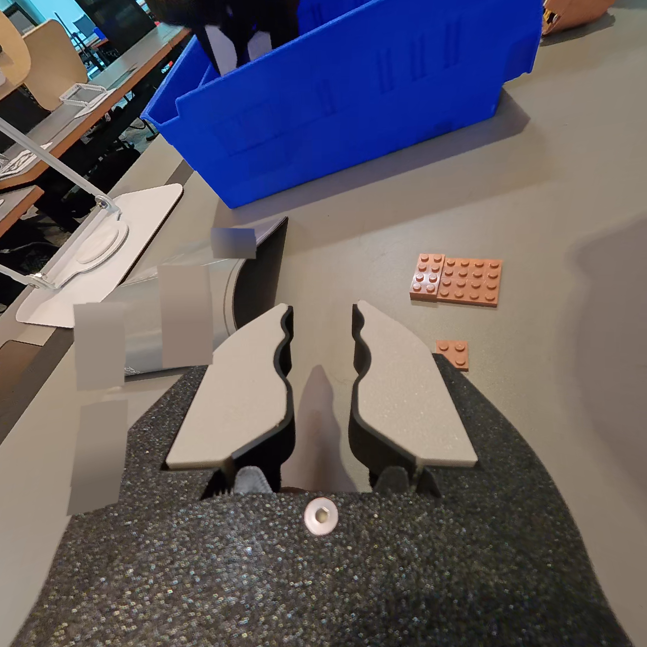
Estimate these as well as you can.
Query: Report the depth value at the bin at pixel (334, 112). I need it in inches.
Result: 8.9 in
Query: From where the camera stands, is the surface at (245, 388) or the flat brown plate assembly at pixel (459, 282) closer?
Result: the surface at (245, 388)
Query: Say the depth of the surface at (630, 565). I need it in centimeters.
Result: 9.7 cm
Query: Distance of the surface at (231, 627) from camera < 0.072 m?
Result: yes
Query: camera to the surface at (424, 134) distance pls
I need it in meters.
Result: 0.248 m
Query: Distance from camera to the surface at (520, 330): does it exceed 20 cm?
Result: no
